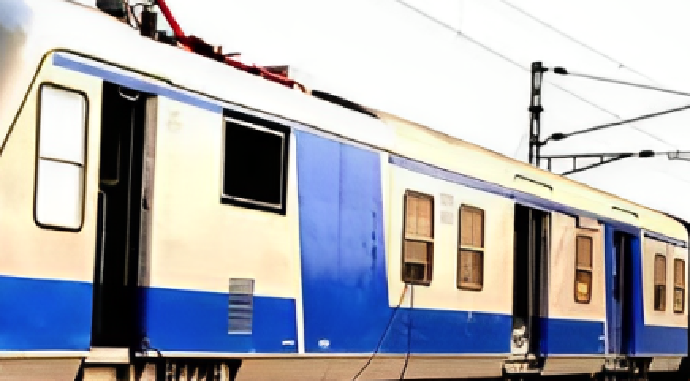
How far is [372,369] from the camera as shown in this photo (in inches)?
447

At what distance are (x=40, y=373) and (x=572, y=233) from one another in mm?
9767

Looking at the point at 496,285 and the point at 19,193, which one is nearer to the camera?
the point at 19,193

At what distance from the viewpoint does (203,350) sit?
8.82 metres

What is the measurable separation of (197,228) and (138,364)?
105 cm

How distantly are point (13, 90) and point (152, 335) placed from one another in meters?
2.00

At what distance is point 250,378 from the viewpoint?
31.5ft

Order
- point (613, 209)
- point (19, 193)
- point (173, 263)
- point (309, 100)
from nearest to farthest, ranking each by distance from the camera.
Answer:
point (19, 193) → point (173, 263) → point (309, 100) → point (613, 209)

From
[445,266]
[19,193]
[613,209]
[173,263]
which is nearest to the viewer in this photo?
[19,193]

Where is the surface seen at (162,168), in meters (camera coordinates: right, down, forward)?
(-1.20, -0.15, 8.35)

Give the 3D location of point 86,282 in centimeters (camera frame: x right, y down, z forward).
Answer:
(-159, 56, 778)

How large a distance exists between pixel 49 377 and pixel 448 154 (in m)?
6.34

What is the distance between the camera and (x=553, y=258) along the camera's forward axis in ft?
49.9

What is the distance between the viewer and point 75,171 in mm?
7650

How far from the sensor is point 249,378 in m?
9.57

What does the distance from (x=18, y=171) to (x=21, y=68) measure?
0.59 meters

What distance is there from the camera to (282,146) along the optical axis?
9.86m

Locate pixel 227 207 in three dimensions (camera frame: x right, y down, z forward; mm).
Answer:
(-839, 124, 9103)

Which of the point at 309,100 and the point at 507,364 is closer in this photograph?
the point at 309,100

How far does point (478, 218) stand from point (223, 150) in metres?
4.98

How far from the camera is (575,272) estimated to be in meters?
15.9

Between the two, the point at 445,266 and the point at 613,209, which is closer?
the point at 445,266

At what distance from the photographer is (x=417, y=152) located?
12272mm
